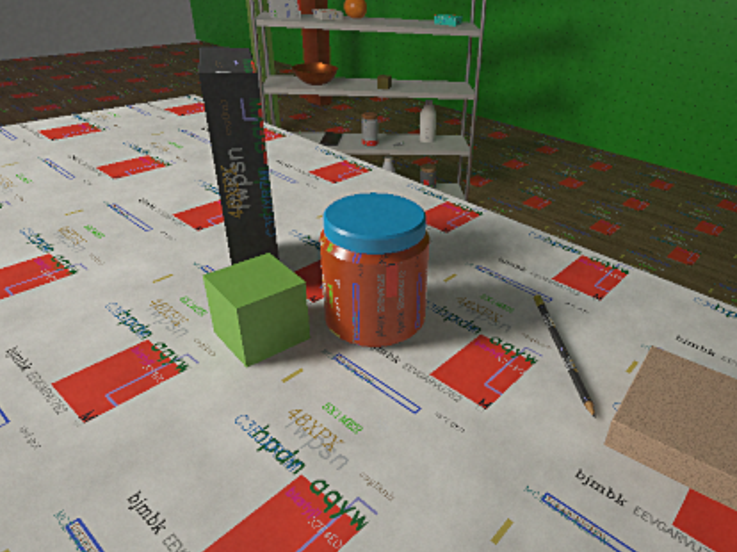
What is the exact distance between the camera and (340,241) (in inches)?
15.28

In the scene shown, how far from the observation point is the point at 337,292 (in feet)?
1.349

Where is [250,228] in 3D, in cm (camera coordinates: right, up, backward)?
(-9.5, 3.9, -46.2)

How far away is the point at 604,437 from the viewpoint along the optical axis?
0.347 meters

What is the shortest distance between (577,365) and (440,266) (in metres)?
0.176

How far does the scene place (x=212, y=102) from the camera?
15.92 inches

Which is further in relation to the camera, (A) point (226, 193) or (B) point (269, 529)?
(A) point (226, 193)

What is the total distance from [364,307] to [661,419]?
0.218m

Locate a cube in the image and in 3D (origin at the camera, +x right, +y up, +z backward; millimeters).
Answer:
(257, 308), at (-77, -23, -399)

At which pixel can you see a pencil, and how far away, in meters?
(565, 355), 0.407 meters

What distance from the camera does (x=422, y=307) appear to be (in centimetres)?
43.3

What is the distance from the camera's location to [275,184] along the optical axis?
70.2cm

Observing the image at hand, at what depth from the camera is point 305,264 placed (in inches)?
21.24

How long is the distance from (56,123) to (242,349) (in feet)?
2.183

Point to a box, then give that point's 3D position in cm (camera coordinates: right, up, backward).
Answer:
(716,437), at (21.7, -10.1, -31.2)

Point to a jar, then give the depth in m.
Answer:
(374,267), 0.386 m

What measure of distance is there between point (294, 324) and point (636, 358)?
0.893 ft

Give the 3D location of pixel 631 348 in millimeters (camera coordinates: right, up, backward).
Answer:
(216, -60, -422)

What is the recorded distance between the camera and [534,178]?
2422 mm
